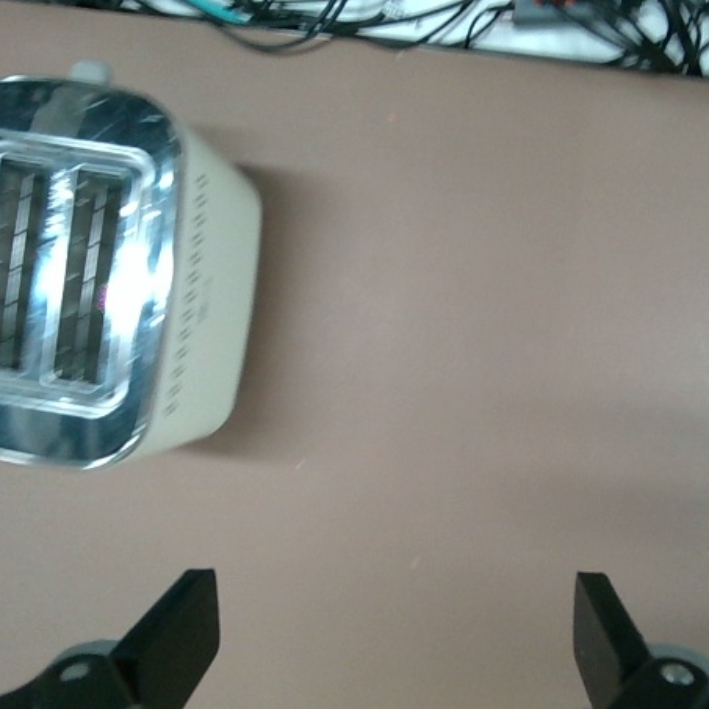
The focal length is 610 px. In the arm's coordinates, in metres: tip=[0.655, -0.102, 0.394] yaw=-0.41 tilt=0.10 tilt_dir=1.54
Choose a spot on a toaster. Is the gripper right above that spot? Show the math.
Toaster: at (86, 302)
Where the gripper would land: (440, 449)
Offset right in the image: about -0.229 m
Offset up in the image: about 0.121 m
Image right, in the arm's axes = (cos(yaw), sin(yaw)) = (cos(-0.41), sin(-0.41)) = (0.917, -0.399)
Image up, in the arm's axes = (-sin(yaw), cos(yaw)) = (0.399, 0.917)
Move = offset right * image right + offset up * image up = -0.229 * (0.917, -0.399) + 0.121 * (0.399, 0.917) = (-0.162, 0.202) m
Goal = tip + move = (0.655, -0.102) + (-0.162, 0.202) = (0.493, 0.100) m
Length of the move = sqrt((-0.162)^2 + 0.202^2) = 0.259 m
Lined up (within 0.02 m)? 0.259 >= 0.02, so no
